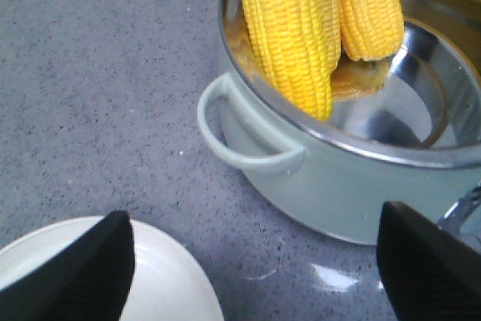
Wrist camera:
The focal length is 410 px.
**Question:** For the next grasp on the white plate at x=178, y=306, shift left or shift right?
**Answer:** left

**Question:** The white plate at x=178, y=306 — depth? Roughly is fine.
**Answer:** ~282 mm

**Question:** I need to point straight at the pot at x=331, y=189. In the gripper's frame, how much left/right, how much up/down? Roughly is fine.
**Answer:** 46 mm right / 52 mm down

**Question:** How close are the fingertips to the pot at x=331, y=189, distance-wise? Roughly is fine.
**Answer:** ~133 mm

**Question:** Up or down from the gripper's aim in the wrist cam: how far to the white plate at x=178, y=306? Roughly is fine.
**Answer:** 145 mm down

